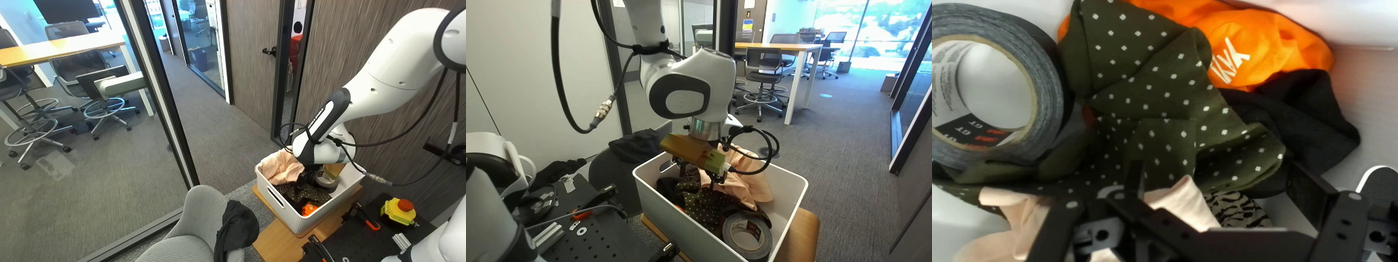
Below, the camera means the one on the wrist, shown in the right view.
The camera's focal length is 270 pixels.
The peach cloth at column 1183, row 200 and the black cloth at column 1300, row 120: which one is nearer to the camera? The peach cloth
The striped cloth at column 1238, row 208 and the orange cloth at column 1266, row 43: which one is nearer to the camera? The orange cloth
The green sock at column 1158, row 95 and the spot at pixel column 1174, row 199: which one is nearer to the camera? The spot at pixel column 1174, row 199
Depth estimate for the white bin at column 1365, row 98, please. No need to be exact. About 207 mm
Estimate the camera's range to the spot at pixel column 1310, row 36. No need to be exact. About 214 mm
